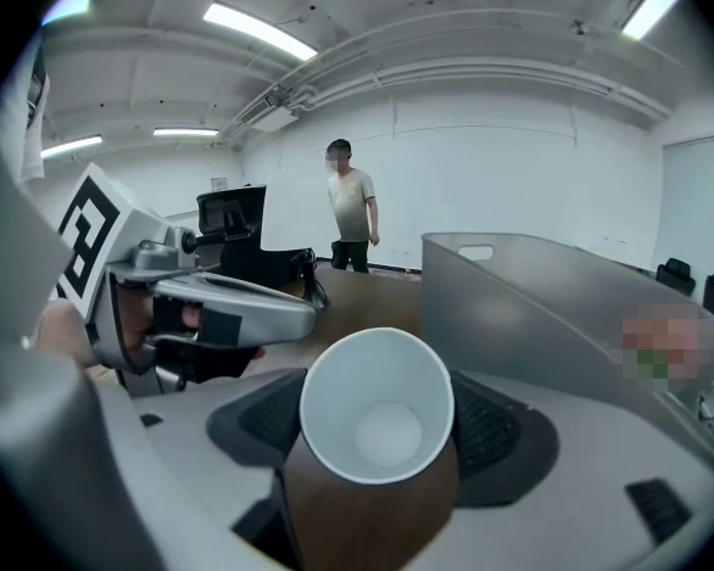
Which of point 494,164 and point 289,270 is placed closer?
point 289,270

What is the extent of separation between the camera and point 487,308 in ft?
0.399

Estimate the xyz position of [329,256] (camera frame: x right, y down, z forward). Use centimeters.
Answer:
(-51.9, -54.9, 343.0)

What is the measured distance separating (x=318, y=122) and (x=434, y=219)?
268.7cm

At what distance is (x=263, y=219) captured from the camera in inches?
15.57

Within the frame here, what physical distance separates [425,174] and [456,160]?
0.443 metres

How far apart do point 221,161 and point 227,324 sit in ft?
18.813

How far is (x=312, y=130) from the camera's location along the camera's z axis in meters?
2.721

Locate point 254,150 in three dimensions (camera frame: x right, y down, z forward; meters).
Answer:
(-2.606, -3.280, 3.643)

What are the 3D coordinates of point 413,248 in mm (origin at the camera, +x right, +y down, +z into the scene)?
(836, -544, 2599)

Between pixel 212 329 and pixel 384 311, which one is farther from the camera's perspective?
pixel 384 311

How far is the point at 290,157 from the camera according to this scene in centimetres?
315.6

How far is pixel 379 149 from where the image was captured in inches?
90.33

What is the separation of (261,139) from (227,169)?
1204 mm

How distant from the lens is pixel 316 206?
0.394 meters

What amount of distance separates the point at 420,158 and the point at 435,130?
433mm

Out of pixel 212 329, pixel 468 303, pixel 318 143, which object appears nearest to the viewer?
pixel 212 329

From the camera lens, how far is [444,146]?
185.2 centimetres

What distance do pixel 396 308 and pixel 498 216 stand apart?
231.1 cm

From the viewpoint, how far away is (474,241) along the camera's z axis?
270 mm

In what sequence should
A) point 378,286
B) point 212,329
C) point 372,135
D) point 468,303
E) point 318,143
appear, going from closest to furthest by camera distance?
point 212,329 → point 468,303 → point 378,286 → point 372,135 → point 318,143

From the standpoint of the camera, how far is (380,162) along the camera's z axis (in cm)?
236.0
